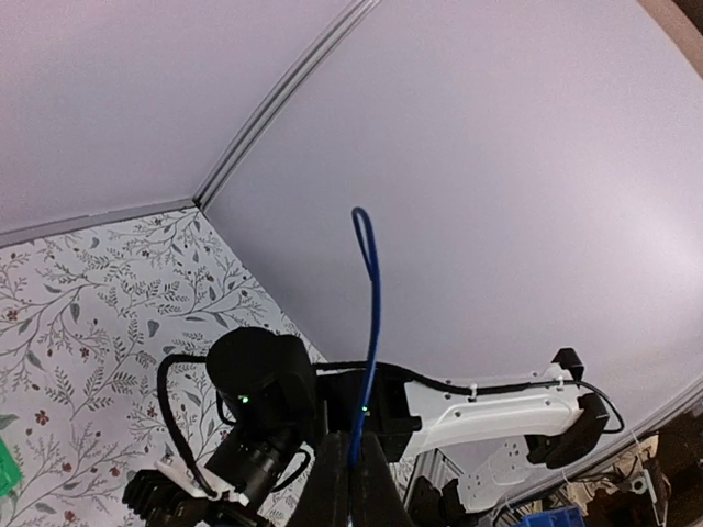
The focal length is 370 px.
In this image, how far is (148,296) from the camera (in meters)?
0.514

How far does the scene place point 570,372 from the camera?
32.8 centimetres

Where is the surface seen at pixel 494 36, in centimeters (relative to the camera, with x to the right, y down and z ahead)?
(25.9, -39.1, 54.7)

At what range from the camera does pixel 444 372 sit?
28.23 inches

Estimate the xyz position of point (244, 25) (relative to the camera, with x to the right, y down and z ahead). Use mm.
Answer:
(-151, -339, 459)

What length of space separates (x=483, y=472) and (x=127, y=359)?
1.677ft

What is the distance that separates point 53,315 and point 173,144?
0.347 m

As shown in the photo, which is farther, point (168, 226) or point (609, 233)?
point (168, 226)

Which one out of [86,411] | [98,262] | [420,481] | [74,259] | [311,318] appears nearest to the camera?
[86,411]

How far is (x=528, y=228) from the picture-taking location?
60.6cm

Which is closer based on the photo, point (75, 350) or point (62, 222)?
point (75, 350)

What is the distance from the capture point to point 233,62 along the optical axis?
1.693 ft

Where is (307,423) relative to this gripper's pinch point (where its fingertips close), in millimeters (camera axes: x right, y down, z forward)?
(-32, 75, 176)

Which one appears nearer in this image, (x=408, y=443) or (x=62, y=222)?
(x=408, y=443)

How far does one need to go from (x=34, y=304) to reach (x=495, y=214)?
28.32 inches

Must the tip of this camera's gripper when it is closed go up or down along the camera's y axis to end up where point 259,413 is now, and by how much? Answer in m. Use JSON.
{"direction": "down", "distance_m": 0.057}

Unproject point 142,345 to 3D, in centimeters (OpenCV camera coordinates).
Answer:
(-28.3, 11.9, 45.3)

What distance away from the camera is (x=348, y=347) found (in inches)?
30.37

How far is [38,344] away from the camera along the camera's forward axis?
1.095 ft

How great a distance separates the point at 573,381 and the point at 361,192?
49.0 centimetres

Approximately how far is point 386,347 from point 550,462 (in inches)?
17.51

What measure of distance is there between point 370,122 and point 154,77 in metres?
0.384

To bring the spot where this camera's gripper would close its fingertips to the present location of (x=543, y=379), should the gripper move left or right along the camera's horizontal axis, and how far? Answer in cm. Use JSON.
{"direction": "right", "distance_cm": 19.1}

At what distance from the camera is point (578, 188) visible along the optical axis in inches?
22.12

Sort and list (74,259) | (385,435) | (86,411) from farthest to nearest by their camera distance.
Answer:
(74,259), (86,411), (385,435)

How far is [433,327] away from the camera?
0.703m

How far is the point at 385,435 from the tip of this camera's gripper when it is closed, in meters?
0.191
